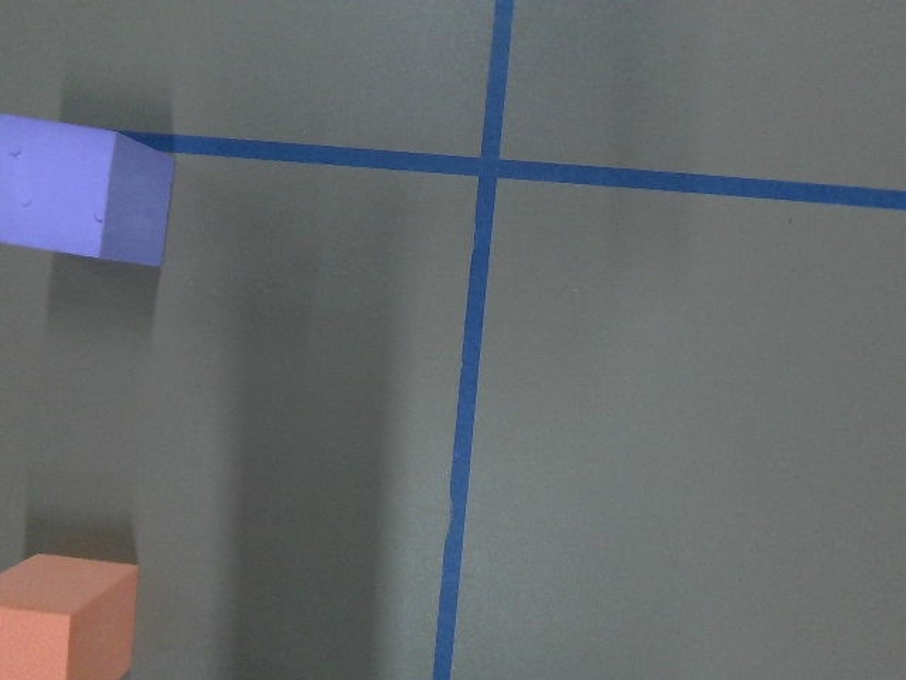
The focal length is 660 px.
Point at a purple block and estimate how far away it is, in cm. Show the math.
Pixel: (77, 187)
Edges: (70, 254), (90, 128)
Span in the image = √((90 − 70)² + (254 − 128)²) = 128 px
Real span ≈ 5.9 cm
Depth = focal length × real span ÷ span in the image = 660 × 5.9 ÷ 128 = 30.4 cm
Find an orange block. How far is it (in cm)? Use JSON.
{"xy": [65, 616], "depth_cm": 31.2}
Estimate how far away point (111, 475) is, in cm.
37.2
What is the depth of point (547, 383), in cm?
36.2
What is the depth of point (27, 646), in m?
0.312
